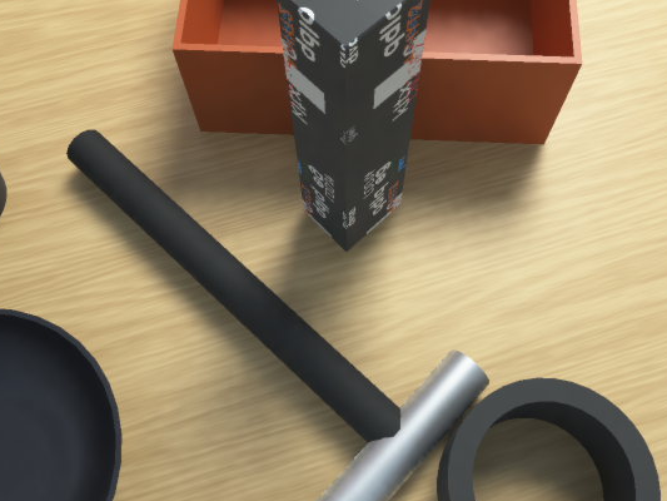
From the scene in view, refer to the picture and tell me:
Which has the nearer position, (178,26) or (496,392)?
(496,392)

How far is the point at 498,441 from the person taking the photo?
1.333 feet

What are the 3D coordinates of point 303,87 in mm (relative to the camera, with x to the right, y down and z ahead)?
(-13, -70, 323)

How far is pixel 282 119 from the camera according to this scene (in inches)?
18.25

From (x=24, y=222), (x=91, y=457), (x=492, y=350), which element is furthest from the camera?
(x=24, y=222)

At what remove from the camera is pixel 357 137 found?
0.334m

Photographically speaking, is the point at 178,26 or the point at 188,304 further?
the point at 188,304

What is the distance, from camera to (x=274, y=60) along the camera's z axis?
16.07 inches

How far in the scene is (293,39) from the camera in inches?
11.69

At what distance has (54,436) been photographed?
408 millimetres

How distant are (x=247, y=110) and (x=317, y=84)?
0.155 m

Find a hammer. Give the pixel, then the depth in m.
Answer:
(298, 347), 0.402 m

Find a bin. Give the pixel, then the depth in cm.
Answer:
[463, 16], 50.9 cm

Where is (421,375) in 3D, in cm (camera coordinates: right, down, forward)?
(4.9, 7.0, 42.1)

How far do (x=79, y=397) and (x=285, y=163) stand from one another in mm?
183

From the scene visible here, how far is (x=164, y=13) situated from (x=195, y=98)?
0.108 metres

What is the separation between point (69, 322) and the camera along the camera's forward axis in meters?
0.436

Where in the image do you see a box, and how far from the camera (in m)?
(353, 80), 0.291 m

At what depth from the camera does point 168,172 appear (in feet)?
1.548

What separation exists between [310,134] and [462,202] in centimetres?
14.0
